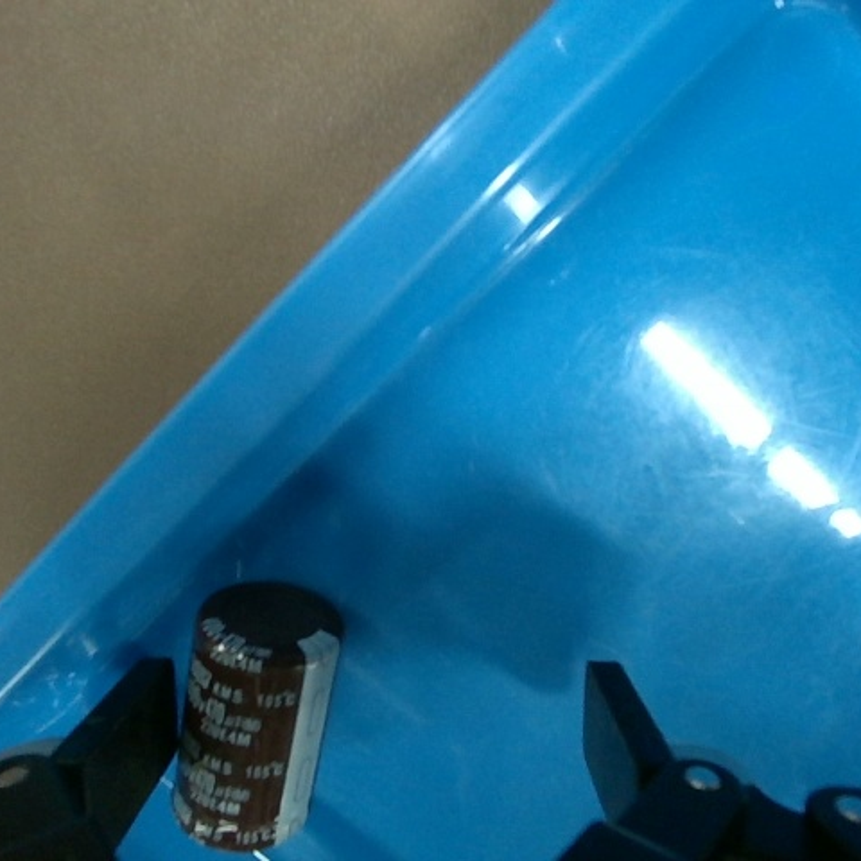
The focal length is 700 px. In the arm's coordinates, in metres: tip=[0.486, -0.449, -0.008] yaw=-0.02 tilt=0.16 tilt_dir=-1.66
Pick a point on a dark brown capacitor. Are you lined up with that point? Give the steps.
Dark brown capacitor: at (255, 716)
Where the gripper would land: (380, 701)
Gap right in the picture ≈ -0.021 m
Gap up in the picture ≈ 0.017 m (measured in the arm's xy plane; from this camera angle, the point appears below the landing spot)
Picture right, in the arm's axes = (cos(yaw), sin(yaw)) = (cos(-0.02), sin(-0.02)) = (1.000, -0.020)
Picture up, in the arm's axes = (-sin(yaw), cos(yaw)) = (0.020, 1.000)
Move = gap right × picture right + gap up × picture up = -0.021 × (1.000, -0.020) + 0.017 × (0.020, 1.000) = (-0.021, 0.017) m
Target = tip + move = (0.486, -0.449) + (-0.021, 0.017) = (0.465, -0.432) m
Length of the move = √((-0.021)² + 0.017²) = 0.027 m
Lined up (within 0.02 m)? 0.027 ≥ 0.02, so no
